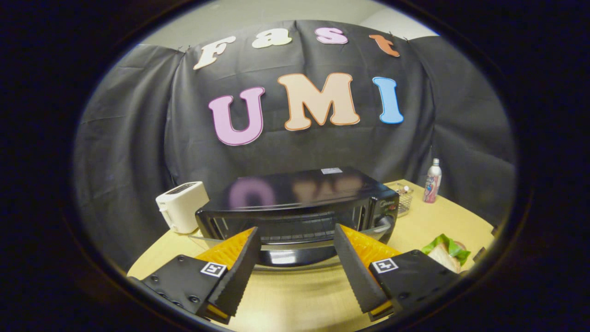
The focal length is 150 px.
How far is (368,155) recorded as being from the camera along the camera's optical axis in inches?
27.12

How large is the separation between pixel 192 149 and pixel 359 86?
931mm

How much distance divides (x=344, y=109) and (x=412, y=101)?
18.94 inches

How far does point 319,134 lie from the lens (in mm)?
650

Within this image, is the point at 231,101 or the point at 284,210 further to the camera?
the point at 231,101

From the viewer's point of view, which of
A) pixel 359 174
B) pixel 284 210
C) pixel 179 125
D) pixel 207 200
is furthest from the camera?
pixel 179 125

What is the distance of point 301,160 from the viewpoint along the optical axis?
27.18 inches

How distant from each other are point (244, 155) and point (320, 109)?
0.425 meters

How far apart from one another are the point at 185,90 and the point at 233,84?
34.2 centimetres

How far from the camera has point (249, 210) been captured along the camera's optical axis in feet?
0.619

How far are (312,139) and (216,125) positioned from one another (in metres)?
0.478

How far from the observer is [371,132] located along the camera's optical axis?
2.138 ft

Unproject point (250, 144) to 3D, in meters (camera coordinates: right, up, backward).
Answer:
(-0.223, 0.147, -0.671)

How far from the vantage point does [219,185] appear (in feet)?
2.388

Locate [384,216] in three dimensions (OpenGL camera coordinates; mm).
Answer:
(137, -81, -206)

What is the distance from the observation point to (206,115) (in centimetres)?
61.9

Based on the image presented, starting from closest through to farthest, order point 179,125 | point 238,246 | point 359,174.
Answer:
point 238,246 → point 359,174 → point 179,125

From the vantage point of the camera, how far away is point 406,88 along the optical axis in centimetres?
57.5

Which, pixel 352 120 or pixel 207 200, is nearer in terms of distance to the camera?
pixel 207 200

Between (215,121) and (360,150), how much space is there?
2.399 feet

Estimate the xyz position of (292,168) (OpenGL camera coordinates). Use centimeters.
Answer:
(-2.7, 1.7, -70.5)

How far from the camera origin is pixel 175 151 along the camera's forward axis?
64.1cm

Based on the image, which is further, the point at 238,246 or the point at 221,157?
the point at 221,157
